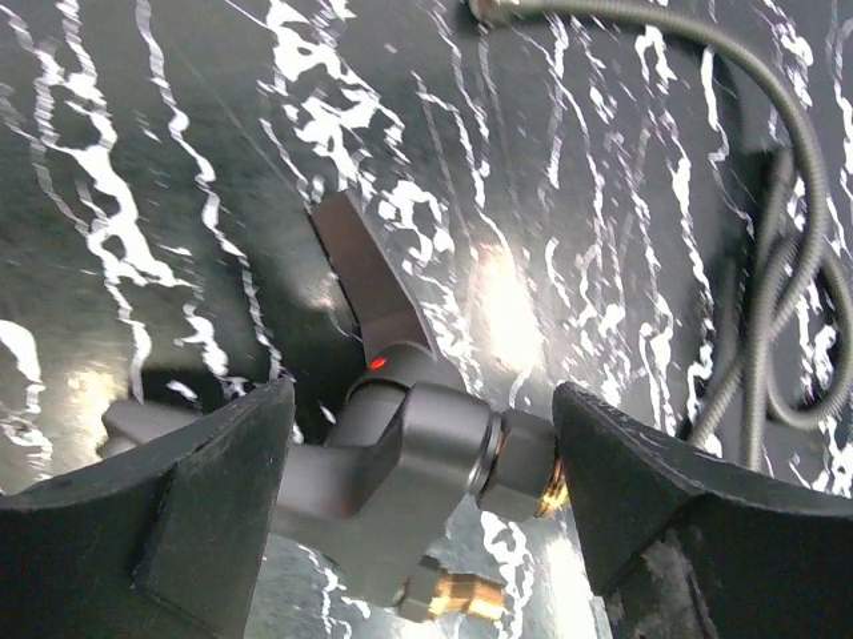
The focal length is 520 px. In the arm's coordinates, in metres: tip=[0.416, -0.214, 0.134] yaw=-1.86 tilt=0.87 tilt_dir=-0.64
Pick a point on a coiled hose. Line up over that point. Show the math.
Coiled hose: pixel (801, 252)
Going straight down, the gripper lands at: (414, 388)
Offset right in the image ≈ 0.304 m
Offset up in the image ≈ 0.059 m
Image right, in the arm's axes = (cos(yaw), sin(yaw)) = (cos(-1.86), sin(-1.86)) = (-0.285, -0.958)
Image up, in the arm's axes = (-sin(yaw), cos(yaw)) = (0.958, -0.285)
Move = offset right · image right + offset up · image up = 0.304 · (-0.285, -0.958) + 0.059 · (0.958, -0.285) = (-0.030, -0.308) m
New position = tip + move = (0.416, -0.214) + (-0.030, -0.308) = (0.386, -0.522) m
Distance to move = √((-0.030)² + (-0.308)²) = 0.309 m
Already lined up (within 0.02 m)? 0.309 ≥ 0.02, so no
